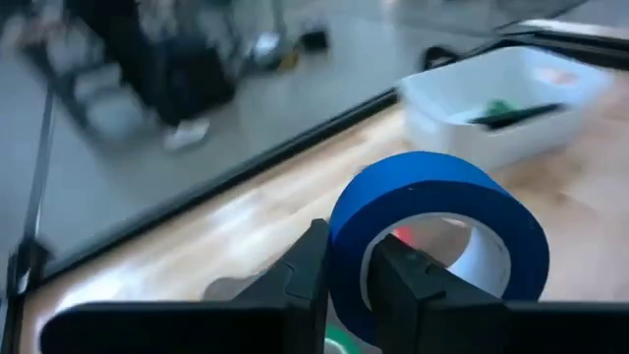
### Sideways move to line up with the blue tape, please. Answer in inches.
0.6in right

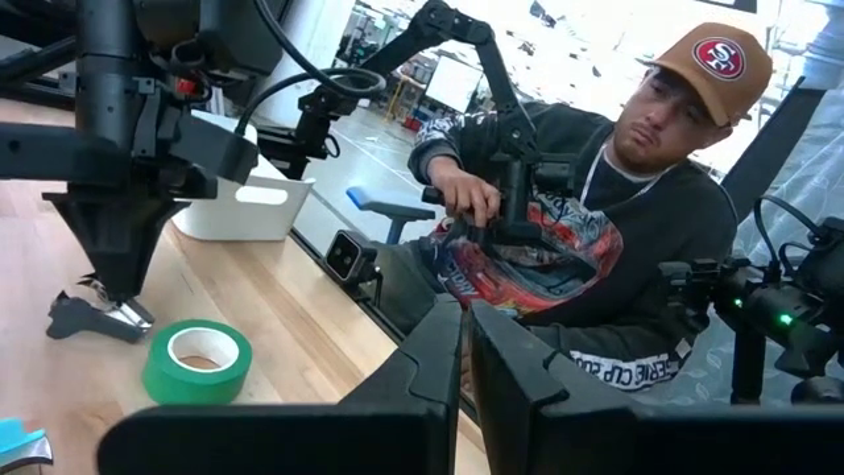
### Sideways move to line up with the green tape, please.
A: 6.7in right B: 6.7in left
B

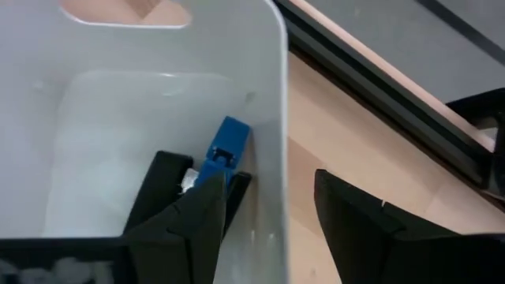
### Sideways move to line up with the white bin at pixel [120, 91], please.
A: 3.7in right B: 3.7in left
B

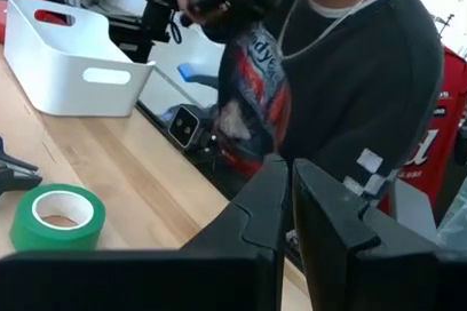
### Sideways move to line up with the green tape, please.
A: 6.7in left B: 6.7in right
A

